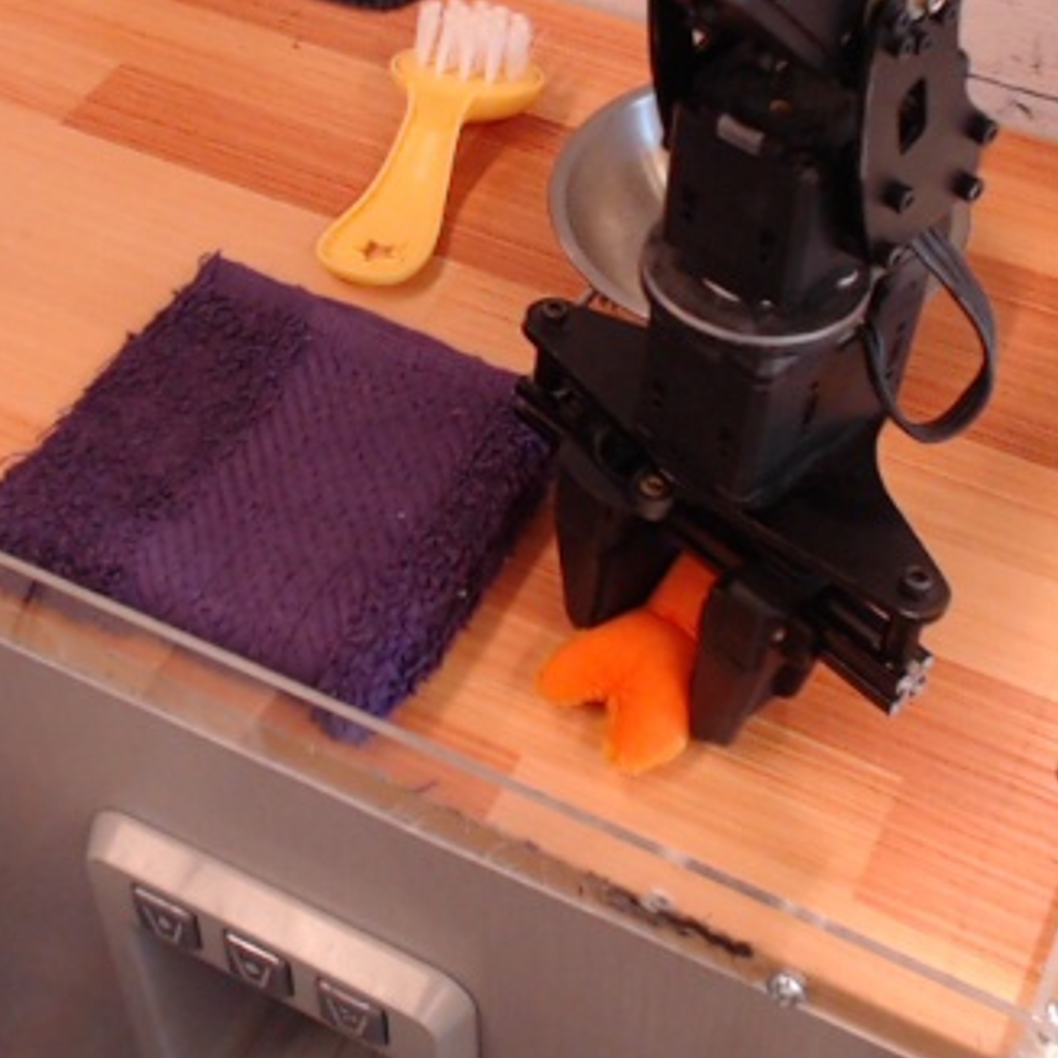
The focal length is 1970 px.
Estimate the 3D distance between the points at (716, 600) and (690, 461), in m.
0.028
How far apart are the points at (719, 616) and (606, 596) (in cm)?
4.4
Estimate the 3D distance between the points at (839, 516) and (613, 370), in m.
0.054
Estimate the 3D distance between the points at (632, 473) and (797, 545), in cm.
4.6
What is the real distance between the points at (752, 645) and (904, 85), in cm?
11.8
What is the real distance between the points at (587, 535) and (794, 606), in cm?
5.0
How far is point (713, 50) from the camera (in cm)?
33.4
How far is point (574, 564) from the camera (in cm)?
40.3
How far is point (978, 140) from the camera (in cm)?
33.2
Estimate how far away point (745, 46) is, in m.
0.289
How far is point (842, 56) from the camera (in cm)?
28.4
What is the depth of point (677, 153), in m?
0.326
